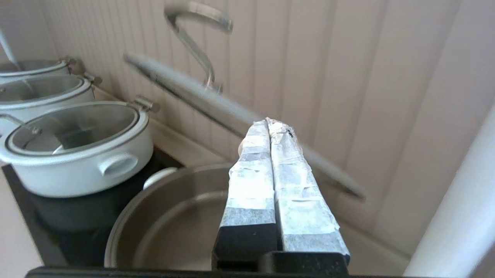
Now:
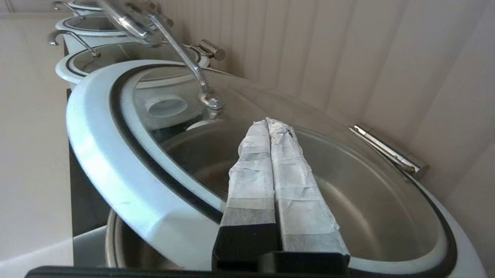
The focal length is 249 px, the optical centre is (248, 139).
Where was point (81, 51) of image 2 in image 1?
[15, 129]
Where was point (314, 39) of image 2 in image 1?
[231, 92]
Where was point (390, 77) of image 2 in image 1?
[287, 116]
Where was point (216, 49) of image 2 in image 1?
[151, 103]
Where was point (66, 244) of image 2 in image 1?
out of view
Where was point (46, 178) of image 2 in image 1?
[12, 262]
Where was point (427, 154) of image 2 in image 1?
[322, 164]
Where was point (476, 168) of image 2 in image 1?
[348, 168]
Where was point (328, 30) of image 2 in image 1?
[240, 86]
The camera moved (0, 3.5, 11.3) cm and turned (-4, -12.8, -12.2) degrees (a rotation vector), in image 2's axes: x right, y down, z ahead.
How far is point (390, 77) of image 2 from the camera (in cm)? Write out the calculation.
In image 1: (287, 116)
Lens distortion: small
Without the rotation = (287, 116) rotated by (4, 12.8, 12.2) degrees = (354, 112)
Shift in x = 354 - 390 = -36 px
Pixels from centre = 354 - 248 = 106 px
Depth = (focal length × move right - pixels from centre × move ahead) / shift = (249 × 0 - 106 × 11.3) / (-36) = (0 - 1197.8) / (-36) = -1197.8 / (-36) = 33.3 cm
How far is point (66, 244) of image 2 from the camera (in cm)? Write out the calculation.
In image 1: out of view, so can't triangulate
Estimated depth ≈ 31.4 cm
